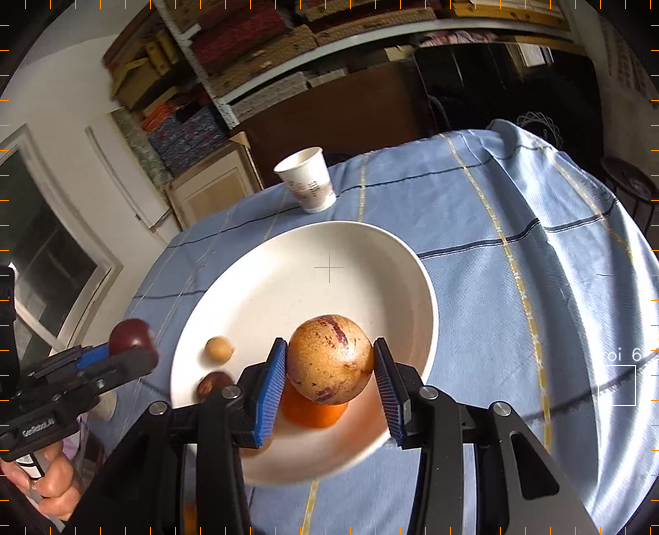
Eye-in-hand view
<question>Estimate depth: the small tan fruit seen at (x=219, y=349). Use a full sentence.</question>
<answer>The z-distance from the camera to the small tan fruit seen at (x=219, y=349) is 221 mm.</answer>
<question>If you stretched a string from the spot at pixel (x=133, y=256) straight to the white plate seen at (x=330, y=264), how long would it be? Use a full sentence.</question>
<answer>The real-world distance between the spot at pixel (x=133, y=256) and the white plate seen at (x=330, y=264) is approximately 1414 mm.</answer>
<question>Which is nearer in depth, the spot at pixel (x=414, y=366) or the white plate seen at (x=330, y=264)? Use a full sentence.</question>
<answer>When the spot at pixel (x=414, y=366) and the white plate seen at (x=330, y=264) are compared by distance to the camera, the closer is the spot at pixel (x=414, y=366).</answer>
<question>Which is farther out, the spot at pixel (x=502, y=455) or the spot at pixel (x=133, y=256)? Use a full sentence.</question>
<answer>Given the spot at pixel (x=502, y=455) and the spot at pixel (x=133, y=256), the farther one from the lens is the spot at pixel (x=133, y=256).</answer>
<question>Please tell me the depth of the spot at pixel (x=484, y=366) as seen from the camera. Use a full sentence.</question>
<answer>The camera sees the spot at pixel (x=484, y=366) at a depth of 148 mm.</answer>
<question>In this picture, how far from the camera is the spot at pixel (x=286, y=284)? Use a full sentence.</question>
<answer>The spot at pixel (x=286, y=284) has a depth from the camera of 275 mm.</answer>
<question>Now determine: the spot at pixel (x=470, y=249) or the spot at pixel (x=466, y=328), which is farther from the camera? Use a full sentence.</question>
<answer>When the spot at pixel (x=470, y=249) and the spot at pixel (x=466, y=328) are compared by camera distance, the farther is the spot at pixel (x=470, y=249).</answer>
